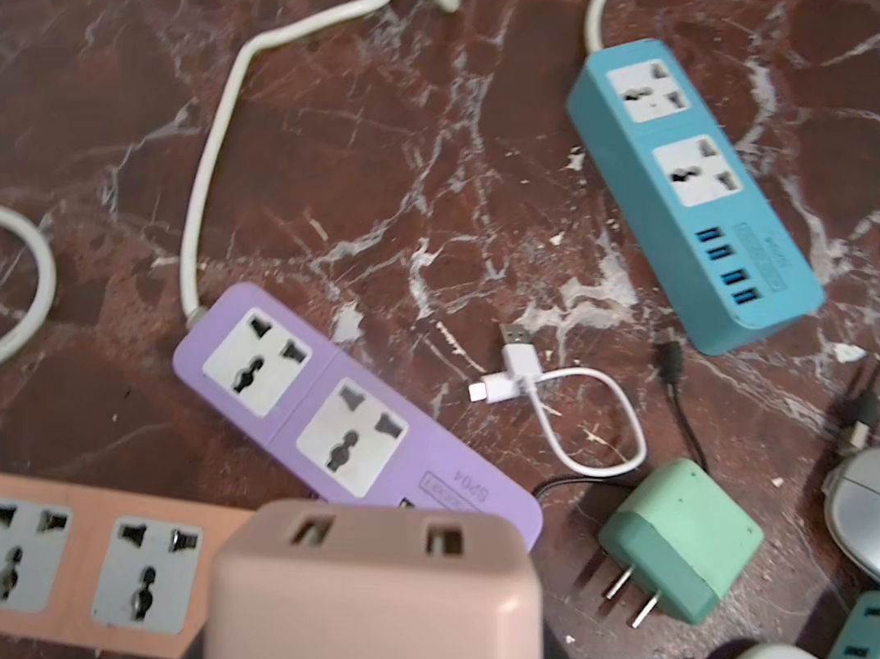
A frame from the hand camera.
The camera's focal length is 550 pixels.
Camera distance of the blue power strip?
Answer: 0.254 m
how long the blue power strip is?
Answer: 0.161 m
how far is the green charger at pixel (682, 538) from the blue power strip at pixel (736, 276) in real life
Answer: 0.116 m
